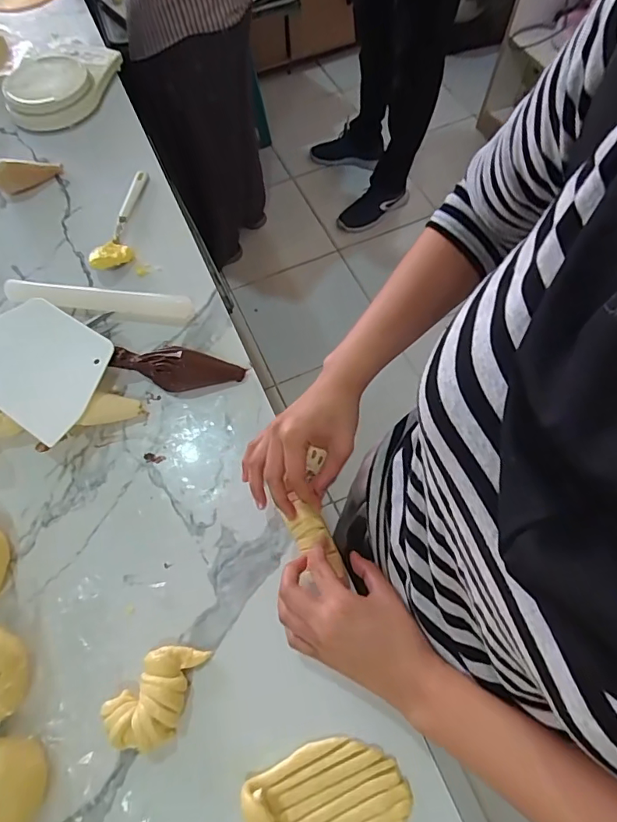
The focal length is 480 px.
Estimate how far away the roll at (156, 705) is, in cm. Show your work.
Endpoints: (172, 645), (123, 750)
Real span ~ 9.3 cm
Span in pixels = sqrt((172 - 123)**2 + (750 - 645)**2) = 116 px
Depth = focal length * real span / span in pixels = 480 * 9.3 / 116 = 38.5 cm
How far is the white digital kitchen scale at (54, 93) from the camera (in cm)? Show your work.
Endpoints: (5, 105), (120, 64)
Real span ~ 19.2 cm
Span in pixels = sqrt((120 - 5)**2 + (105 - 64)**2) = 122 px
Depth = focal length * real span / span in pixels = 480 * 19.2 / 122 = 75.5 cm
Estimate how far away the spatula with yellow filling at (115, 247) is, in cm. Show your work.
Endpoints: (147, 174), (93, 269)
Real span ~ 14.2 cm
Span in pixels = sqrt((147 - 93)**2 + (269 - 174)**2) = 109 px
Depth = focal length * real span / span in pixels = 480 * 14.2 / 109 = 62.5 cm
